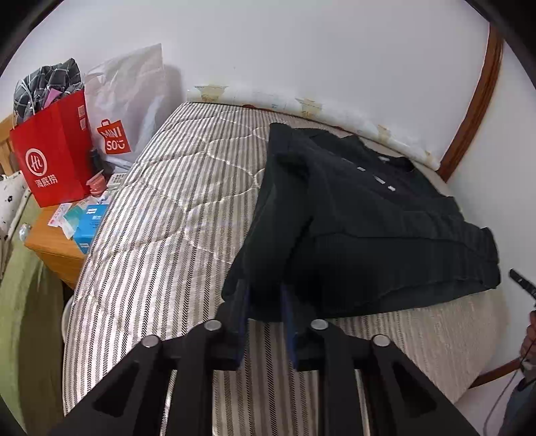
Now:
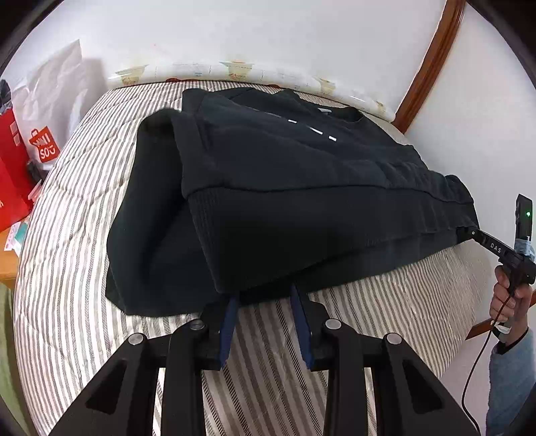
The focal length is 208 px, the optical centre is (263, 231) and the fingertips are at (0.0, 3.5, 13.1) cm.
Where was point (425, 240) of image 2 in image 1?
[457, 285]
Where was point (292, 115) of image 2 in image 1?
[360, 161]
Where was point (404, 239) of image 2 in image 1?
[442, 283]
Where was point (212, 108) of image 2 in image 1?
[305, 150]
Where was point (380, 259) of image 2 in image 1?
[423, 296]
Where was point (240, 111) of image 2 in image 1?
[325, 155]
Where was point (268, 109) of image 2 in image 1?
[341, 153]
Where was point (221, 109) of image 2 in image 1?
[311, 152]
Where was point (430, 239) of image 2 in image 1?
[461, 285]
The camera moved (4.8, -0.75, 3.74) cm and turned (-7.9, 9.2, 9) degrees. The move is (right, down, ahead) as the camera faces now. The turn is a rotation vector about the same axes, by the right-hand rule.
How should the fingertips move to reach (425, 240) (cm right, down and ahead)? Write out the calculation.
In image 1: (457, 285)
Lens distortion: too large to triangulate
Depth by eye: about 19.9 cm
Right of the camera: about 20.0 cm
Down from the camera: about 1.1 cm
Offset = (right, down, depth) - fingertips = (20.0, 1.1, 19.9) - (0.0, 3.5, 13.1) = (20.0, -2.4, 6.8) cm
Between the fingers? no
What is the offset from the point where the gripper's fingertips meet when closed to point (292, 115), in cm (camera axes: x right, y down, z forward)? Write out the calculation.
In image 1: (360, 161)
Lens distortion: too large to triangulate
Depth by eye: about 28.4 cm
Right of the camera: about 4.6 cm
Down from the camera: about -18.0 cm
Offset = (right, down, depth) - fingertips = (4.6, -18.0, 28.4) - (0.0, 3.5, 13.1) = (4.6, -21.5, 15.3) cm
Between the fingers? no
